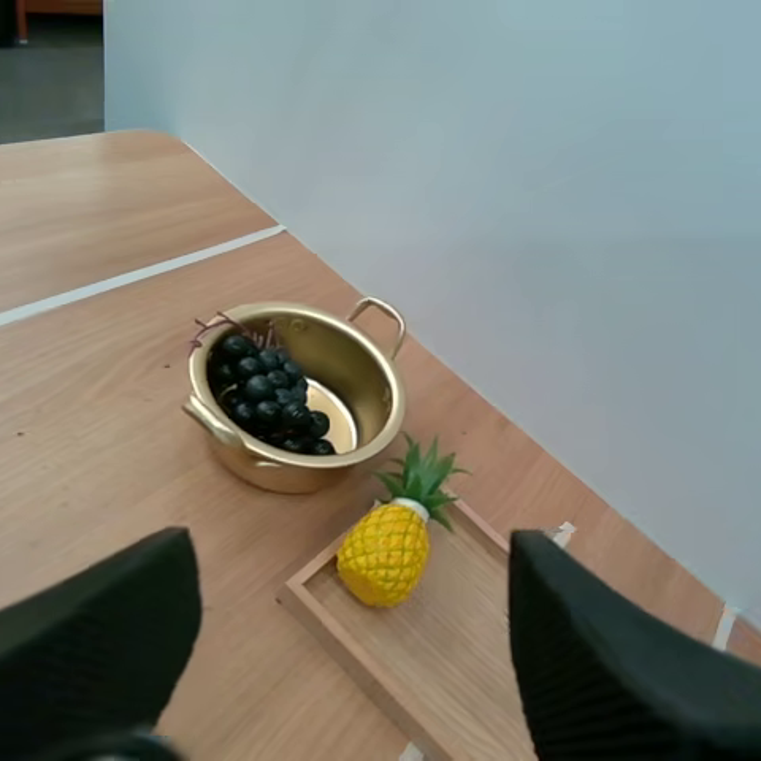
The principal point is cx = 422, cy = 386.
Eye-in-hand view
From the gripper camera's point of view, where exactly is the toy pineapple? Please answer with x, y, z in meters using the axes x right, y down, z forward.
[-0.025, 0.109, 0.399]
